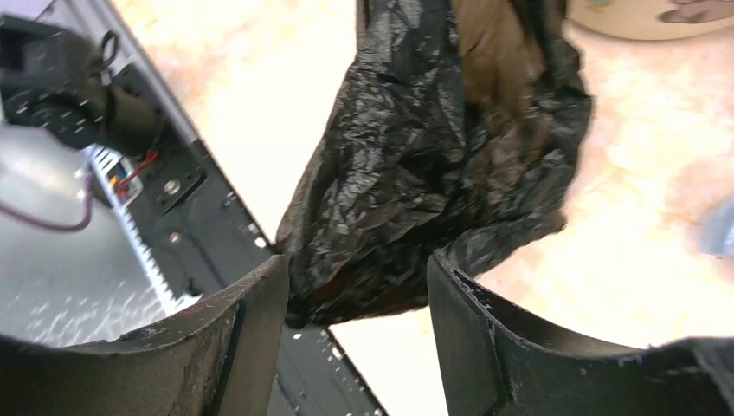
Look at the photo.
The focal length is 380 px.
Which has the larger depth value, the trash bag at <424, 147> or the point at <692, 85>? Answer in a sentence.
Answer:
Looking at the trash bag at <424, 147> and the point at <692, 85>, the one further back is the point at <692, 85>.
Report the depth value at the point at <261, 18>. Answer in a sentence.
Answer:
The z-distance from the camera to the point at <261, 18> is 41.3 cm.
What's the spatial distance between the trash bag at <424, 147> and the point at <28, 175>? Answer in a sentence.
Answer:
The trash bag at <424, 147> and the point at <28, 175> sit about 56.1 cm from each other.
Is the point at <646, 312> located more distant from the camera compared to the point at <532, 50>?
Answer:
Yes.
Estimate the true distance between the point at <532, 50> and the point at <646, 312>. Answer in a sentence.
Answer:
The distance of the point at <532, 50> from the point at <646, 312> is about 19.7 cm.
